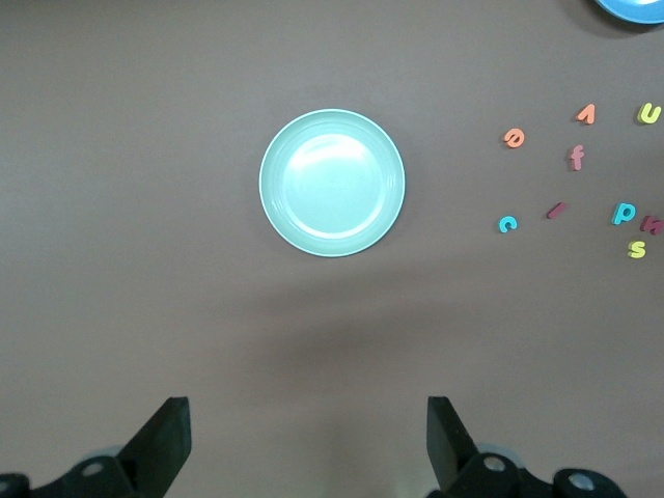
Determine whether the blue plate at 333,178 is narrower than 0.3 metres.
=> Yes.
What's the camera depth reading for the blue plate at 333,178?
=> 0.564 metres.
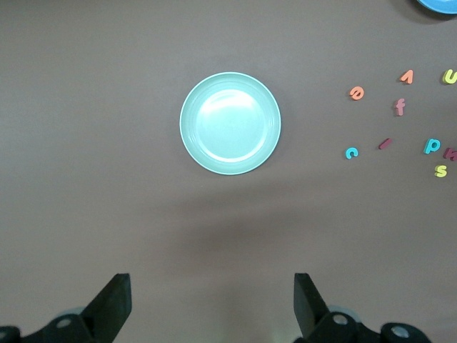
What's the camera depth reading for the blue plate at 230,117?
=> 0.558 metres.
